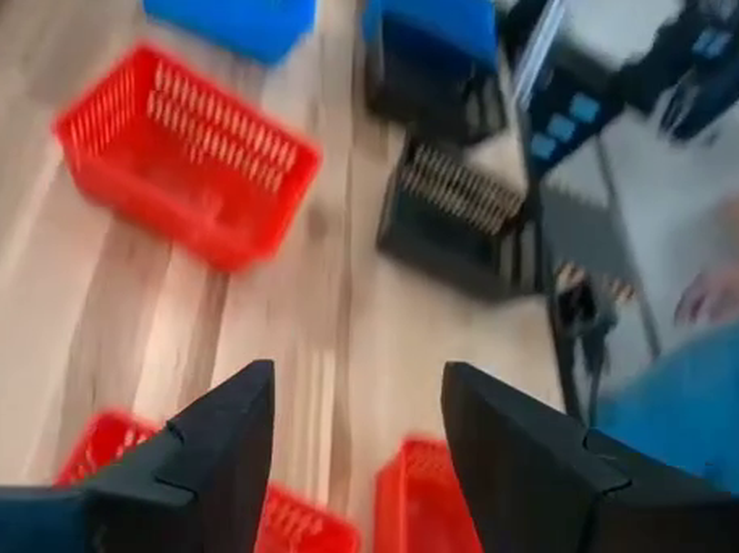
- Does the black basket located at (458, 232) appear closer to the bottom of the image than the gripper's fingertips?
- no
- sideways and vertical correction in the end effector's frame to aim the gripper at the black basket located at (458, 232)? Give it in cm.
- right 12.2 centimetres / down 5.9 centimetres
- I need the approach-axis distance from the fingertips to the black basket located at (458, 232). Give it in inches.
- approx. 15.9 inches
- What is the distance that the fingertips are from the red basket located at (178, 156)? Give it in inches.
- approx. 13.4 inches
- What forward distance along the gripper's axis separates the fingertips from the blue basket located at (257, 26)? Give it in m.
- approx. 0.415 metres
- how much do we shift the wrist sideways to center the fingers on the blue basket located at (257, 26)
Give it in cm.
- left 6.7 centimetres
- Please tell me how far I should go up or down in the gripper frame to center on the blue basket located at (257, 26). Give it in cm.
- up 12.2 centimetres
